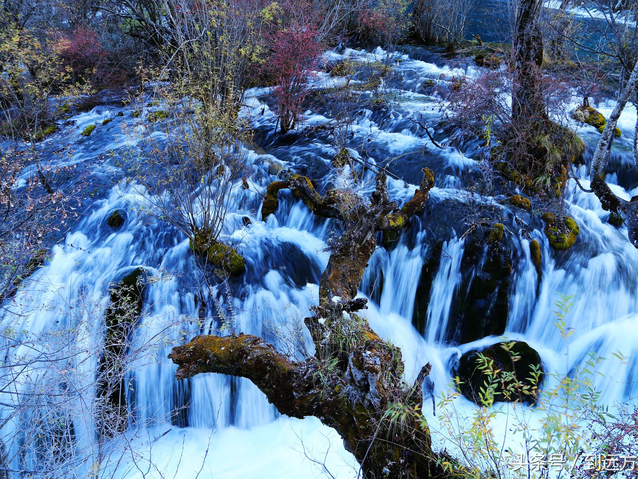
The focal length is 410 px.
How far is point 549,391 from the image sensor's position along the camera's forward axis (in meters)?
2.82

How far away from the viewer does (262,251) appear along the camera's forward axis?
272 inches

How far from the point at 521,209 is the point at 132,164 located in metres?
7.37

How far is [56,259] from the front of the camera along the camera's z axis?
693cm

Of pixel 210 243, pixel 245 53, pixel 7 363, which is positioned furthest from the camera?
pixel 245 53

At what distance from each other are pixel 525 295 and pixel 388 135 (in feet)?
16.7

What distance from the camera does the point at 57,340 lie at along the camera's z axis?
5.34 m

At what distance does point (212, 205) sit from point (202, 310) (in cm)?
221

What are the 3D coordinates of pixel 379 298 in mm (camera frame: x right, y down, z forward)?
(983, 954, 6659)

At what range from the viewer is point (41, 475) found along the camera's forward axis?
3999mm

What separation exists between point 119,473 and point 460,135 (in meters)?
8.46

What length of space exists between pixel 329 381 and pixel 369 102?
9030 millimetres

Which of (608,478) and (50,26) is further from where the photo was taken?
(50,26)

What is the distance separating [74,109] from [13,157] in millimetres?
4770

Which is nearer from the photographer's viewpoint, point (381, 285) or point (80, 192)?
point (381, 285)

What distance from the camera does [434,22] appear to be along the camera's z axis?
14904 mm

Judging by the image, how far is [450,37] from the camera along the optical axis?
15.1 metres

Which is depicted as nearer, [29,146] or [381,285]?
[381,285]

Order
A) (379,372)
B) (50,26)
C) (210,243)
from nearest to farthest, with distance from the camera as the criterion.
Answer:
(379,372) → (210,243) → (50,26)

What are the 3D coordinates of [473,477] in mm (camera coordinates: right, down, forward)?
(1130, 1738, 2988)

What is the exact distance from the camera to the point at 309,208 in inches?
293

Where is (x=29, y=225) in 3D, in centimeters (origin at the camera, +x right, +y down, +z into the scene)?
(-431, -21, 620)

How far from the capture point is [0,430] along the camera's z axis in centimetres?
450
